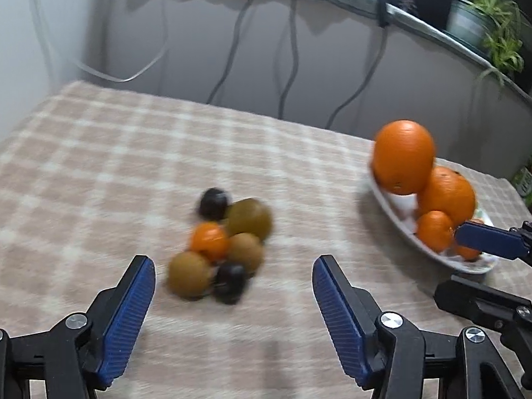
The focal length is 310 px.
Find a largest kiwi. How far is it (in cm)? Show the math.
Position in the image: (249, 219)
Edge pixels: (226, 214), (272, 223)
Size in pixels = √((272 − 226)² + (223 − 214)²) = 47 px
Actual size ≈ 3.3 cm
Distance from the camera = focal length × actual size ÷ size in pixels = 310 × 3.3 ÷ 47 = 21.8 cm
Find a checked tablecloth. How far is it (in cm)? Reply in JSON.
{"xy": [51, 199], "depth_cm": 19.9}
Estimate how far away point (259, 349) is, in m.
0.153
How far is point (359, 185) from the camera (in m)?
0.305
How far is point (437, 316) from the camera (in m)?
0.188
